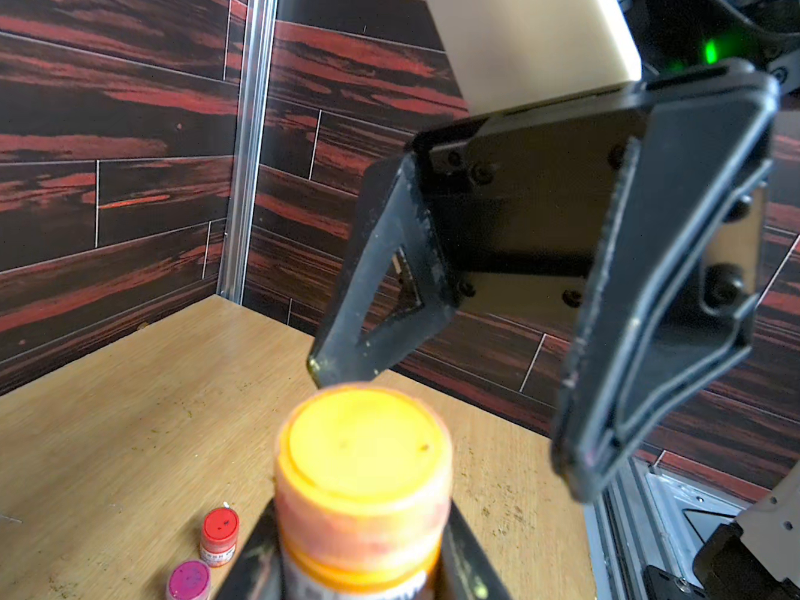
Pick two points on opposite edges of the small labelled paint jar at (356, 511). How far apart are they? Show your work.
Physical size ≈ 2.9 cm
Endpoints: (277, 511), (448, 511)
Apparent size = 448 - 277 = 171 px
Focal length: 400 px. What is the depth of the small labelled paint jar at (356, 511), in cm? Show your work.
Depth = focal length · physical size / apparent size = 400 · 2.9 / 171 = 6.8 cm
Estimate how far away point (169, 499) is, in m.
0.41
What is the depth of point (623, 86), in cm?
11.1
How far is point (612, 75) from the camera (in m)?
0.11
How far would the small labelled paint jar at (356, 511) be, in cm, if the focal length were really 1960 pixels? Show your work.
Depth = focal length · physical size / apparent size = 1960 · 2.9 / 171 = 33.2 cm
